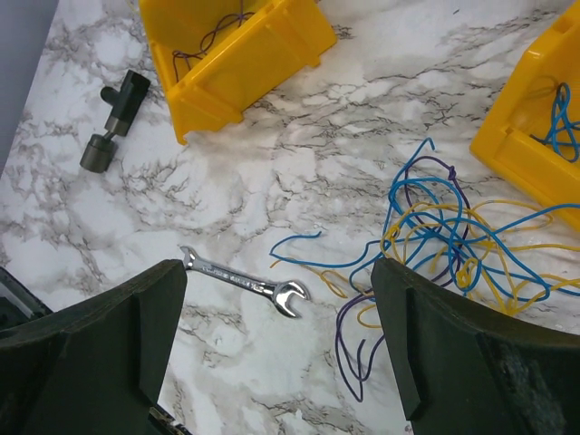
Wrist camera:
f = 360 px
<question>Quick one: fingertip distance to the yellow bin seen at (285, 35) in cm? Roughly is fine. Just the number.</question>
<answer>19</answer>
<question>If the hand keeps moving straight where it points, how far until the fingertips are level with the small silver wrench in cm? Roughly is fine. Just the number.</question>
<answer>6</answer>
